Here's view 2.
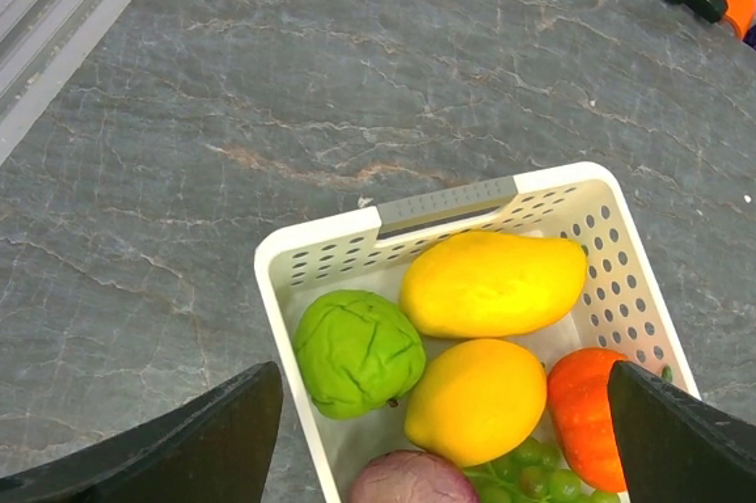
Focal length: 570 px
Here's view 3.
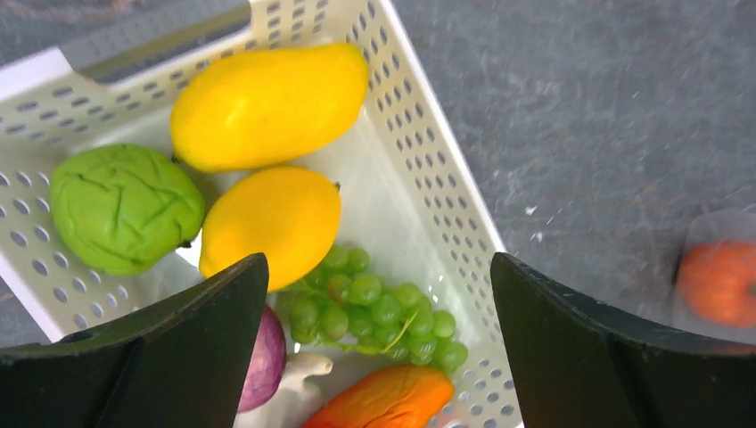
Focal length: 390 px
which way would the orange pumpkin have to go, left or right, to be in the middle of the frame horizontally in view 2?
left
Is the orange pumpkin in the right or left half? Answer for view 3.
right
